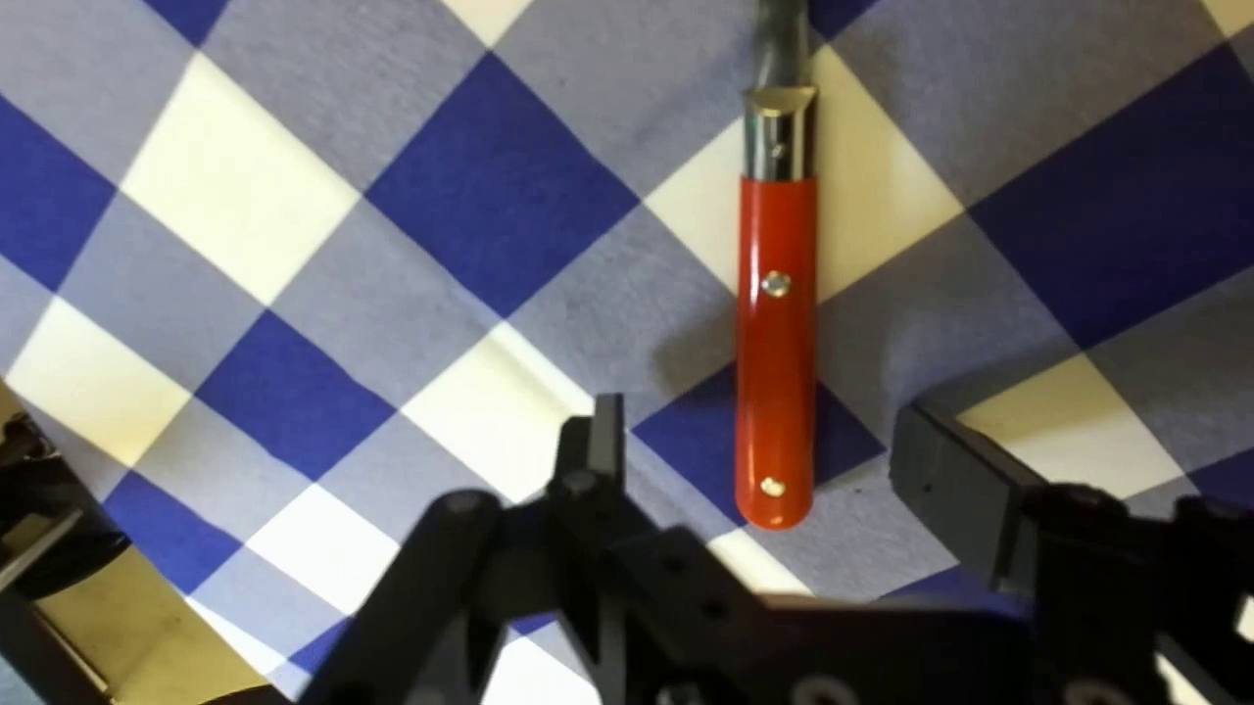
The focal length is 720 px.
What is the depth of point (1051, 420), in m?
0.159
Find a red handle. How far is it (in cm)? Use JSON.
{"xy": [777, 202], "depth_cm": 13.4}
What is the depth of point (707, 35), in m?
0.128
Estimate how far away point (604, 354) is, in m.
0.168
